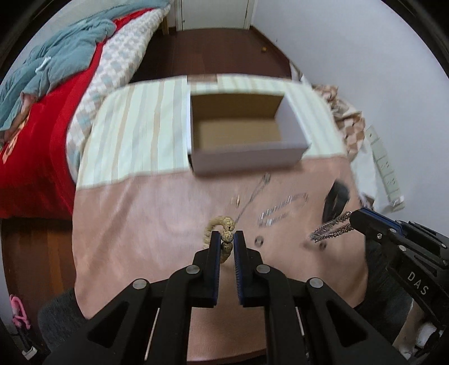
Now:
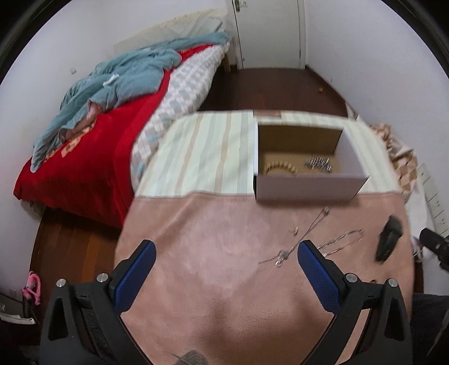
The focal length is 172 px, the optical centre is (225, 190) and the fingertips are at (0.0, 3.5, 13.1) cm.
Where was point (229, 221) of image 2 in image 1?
[170, 200]
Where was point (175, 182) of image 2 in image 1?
[111, 165]
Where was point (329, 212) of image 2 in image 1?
[271, 179]
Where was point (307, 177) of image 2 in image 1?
[245, 148]
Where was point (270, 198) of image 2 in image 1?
[208, 171]
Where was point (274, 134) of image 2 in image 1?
[209, 103]
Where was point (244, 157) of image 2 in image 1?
[178, 128]
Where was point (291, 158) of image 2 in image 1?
[229, 126]
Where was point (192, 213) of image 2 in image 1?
[133, 198]
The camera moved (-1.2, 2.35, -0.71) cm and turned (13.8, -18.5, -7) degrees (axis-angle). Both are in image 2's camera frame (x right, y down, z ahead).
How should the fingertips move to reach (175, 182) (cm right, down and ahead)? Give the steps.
Same point in image 1: (111, 165)
Lens distortion: too large to triangulate
Estimated depth ≈ 32.9 cm
Right of the camera ≈ -9.8 cm
Down from the camera ≈ -1.6 cm
Offset = (right, down, depth) - fingertips = (-9.8, -1.6, 32.9) - (0.0, 3.5, 13.1) = (-9.8, -5.1, 19.8) cm
Between the fingers? no
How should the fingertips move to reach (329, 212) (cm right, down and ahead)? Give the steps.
Same point in image 1: (271, 179)
Lens distortion: too large to triangulate
Estimated depth ≈ 24.8 cm
Right of the camera ≈ 17.4 cm
Down from the camera ≈ 3.7 cm
Offset = (right, down, depth) - fingertips = (17.4, 3.7, 24.8) - (0.0, 3.5, 13.1) = (17.4, 0.2, 11.7) cm
Between the fingers? no
